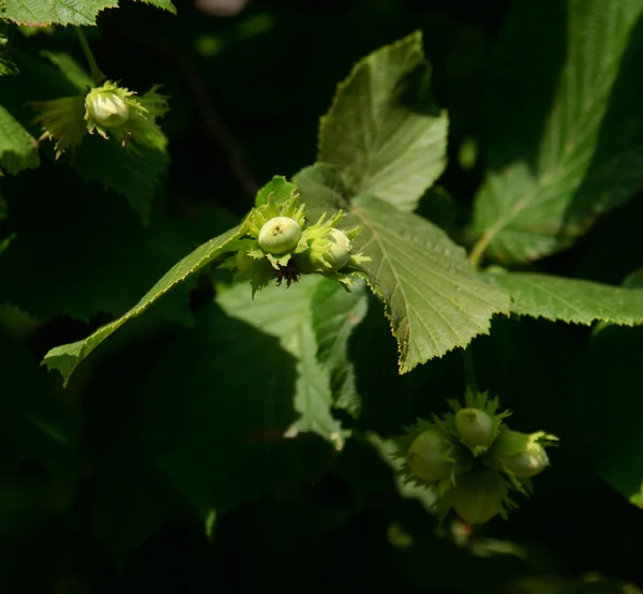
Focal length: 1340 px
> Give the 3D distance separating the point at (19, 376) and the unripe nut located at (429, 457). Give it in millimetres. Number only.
179
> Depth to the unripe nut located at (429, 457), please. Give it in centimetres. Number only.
43.1
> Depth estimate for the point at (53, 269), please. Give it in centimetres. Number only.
49.0
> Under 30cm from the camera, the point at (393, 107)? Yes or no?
no
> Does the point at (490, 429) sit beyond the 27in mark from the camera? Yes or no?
no
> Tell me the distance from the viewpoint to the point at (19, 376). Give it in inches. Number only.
20.6
